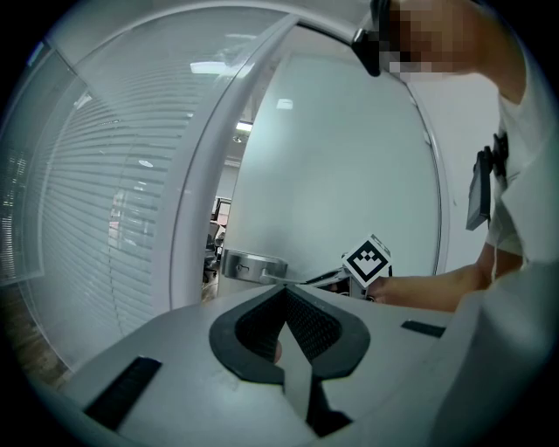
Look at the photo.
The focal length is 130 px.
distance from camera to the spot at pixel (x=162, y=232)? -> 15 centimetres
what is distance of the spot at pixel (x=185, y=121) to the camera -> 16 centimetres
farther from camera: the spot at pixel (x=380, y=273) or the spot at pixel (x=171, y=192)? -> the spot at pixel (x=380, y=273)
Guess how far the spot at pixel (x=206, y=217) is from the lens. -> 18 centimetres
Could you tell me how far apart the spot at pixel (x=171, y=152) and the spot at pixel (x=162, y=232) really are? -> 12 centimetres
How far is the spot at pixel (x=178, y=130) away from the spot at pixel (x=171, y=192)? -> 11 centimetres
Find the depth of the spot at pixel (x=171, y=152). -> 15 centimetres
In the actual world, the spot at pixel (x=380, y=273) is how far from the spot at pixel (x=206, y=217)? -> 29 centimetres
